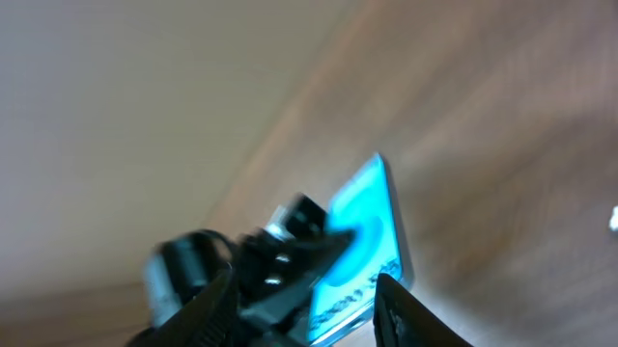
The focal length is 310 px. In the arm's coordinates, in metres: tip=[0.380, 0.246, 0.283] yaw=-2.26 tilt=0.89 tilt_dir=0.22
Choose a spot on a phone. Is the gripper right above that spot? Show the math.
Phone: pixel (331, 317)
Where the gripper would land: (515, 226)
Error right in the picture ~ -0.046 m
Error up in the picture ~ -0.039 m
Picture right, in the arm's axes = (cos(yaw), sin(yaw)) = (cos(-2.26), sin(-2.26)) = (-0.636, -0.772)
Picture up, in the arm's axes = (-sin(yaw), cos(yaw)) = (0.772, -0.636)
Move = error right * picture right + error up * picture up = -0.046 * (-0.636, -0.772) + (-0.039) * (0.772, -0.636) = (-0.001, 0.060) m
Target = tip + move = (0.380, 0.246) + (-0.001, 0.060) = (0.379, 0.306) m
Distance to move = sqrt((-0.001)**2 + 0.060**2) = 0.060 m
Lined up (within 0.02 m)? 0.060 >= 0.02, so no
